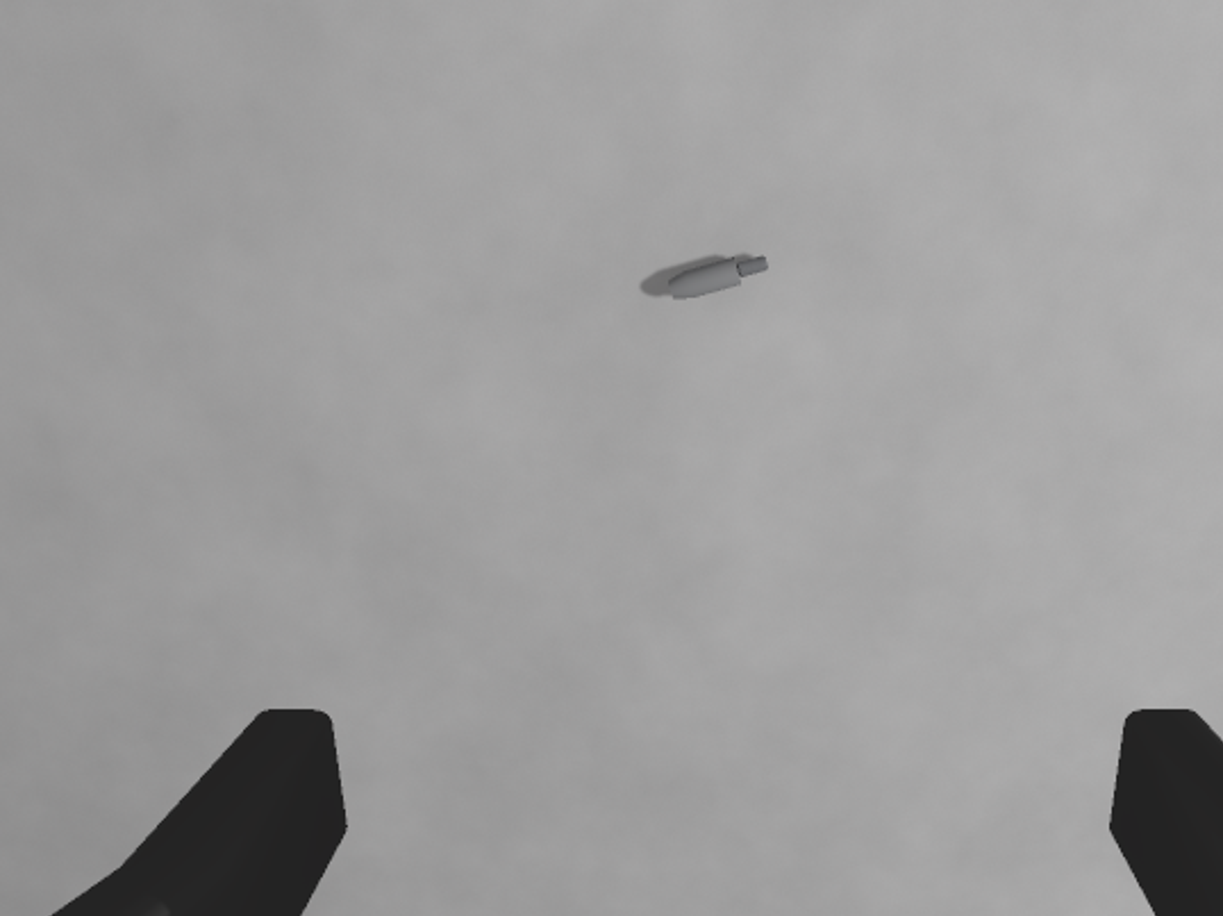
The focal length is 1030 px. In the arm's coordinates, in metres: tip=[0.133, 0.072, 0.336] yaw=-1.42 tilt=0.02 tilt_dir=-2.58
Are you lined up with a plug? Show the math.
Plug: pixel (714, 276)
Spot straight below the gripper: (722, 287)
Error right in the image ≈ -0.002 m
Error up in the image ≈ 0.004 m
Image right, in the arm's axes = (cos(yaw), sin(yaw)) = (cos(-1.42), sin(-1.42)) = (0.150, -0.989)
Image up, in the arm's axes = (-sin(yaw), cos(yaw)) = (0.989, 0.150)
Move = error right × image right + error up × image up = -0.002 × (0.150, -0.989) + 0.004 × (0.989, 0.150) = (0.004, 0.003) m
Goal = tip + move = (0.133, 0.072) + (0.004, 0.003) = (0.137, 0.075) m
Distance to move = √(0.004² + 0.003²) = 0.005 m
Lined up (within 0.02 m)? 0.005 < 0.02, so yes
